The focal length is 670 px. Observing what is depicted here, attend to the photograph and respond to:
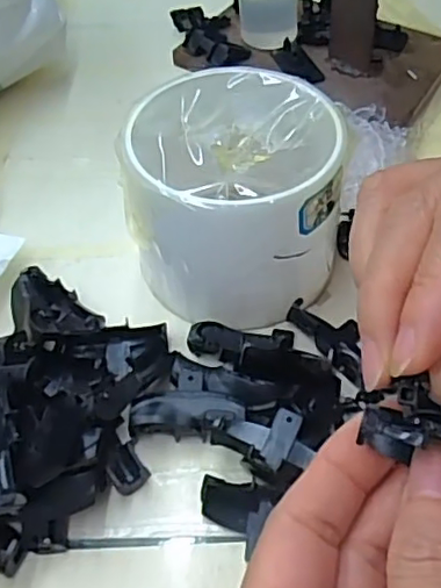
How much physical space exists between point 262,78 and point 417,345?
0.499 feet

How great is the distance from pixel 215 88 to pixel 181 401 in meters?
0.125

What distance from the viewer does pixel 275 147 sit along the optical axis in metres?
0.252

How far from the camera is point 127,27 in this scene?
1.443 ft

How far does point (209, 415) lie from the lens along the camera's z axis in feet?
0.800

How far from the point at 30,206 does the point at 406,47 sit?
240 millimetres

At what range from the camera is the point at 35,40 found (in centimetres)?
35.6

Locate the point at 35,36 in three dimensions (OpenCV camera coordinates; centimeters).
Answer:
(-10.2, -14.2, 35.5)

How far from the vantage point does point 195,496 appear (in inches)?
9.42

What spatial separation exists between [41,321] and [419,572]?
0.167 metres

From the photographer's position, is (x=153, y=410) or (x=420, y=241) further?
(x=153, y=410)

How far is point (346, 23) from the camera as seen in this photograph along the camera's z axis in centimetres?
35.6

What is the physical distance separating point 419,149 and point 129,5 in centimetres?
24.1

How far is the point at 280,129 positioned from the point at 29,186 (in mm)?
146

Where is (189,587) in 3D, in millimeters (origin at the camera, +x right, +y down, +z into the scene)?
(-9, 89, 224)

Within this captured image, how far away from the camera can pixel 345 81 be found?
0.371m

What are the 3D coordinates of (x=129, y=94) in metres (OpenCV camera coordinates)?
(-0.055, -0.121, 0.391)

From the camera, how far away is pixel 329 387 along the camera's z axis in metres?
0.254

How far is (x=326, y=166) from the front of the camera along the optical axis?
236 mm

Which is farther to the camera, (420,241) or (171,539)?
(171,539)
